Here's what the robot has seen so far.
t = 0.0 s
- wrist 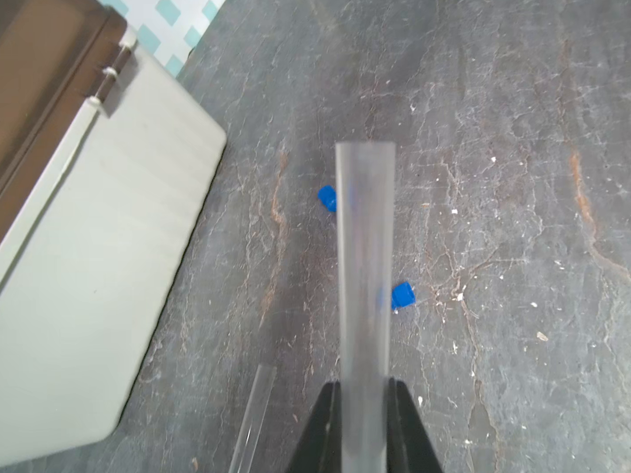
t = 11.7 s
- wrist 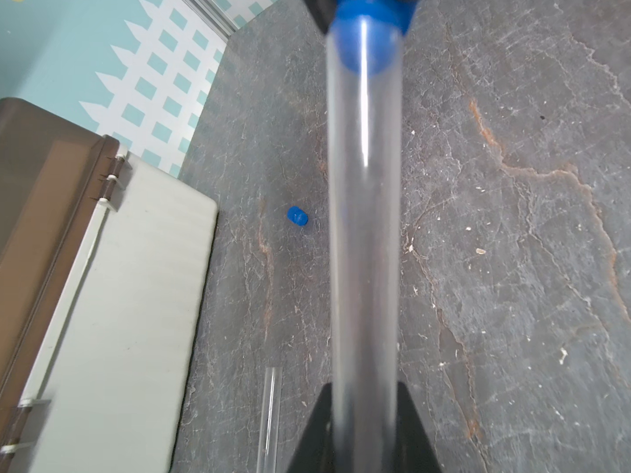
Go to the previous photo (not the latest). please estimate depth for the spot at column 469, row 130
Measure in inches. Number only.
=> 9.6
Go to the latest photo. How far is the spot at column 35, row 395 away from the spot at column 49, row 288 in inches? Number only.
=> 3.2
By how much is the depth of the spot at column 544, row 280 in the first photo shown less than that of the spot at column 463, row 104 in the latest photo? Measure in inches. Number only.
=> 2.6
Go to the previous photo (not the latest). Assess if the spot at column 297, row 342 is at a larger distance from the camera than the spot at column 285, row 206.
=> no
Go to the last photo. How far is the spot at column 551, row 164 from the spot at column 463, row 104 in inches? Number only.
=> 3.8
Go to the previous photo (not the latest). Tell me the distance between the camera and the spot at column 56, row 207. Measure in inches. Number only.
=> 9.4
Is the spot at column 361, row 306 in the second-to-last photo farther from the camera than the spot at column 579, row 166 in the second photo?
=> no
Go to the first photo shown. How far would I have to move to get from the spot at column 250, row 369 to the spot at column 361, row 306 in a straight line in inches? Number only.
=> 8.0
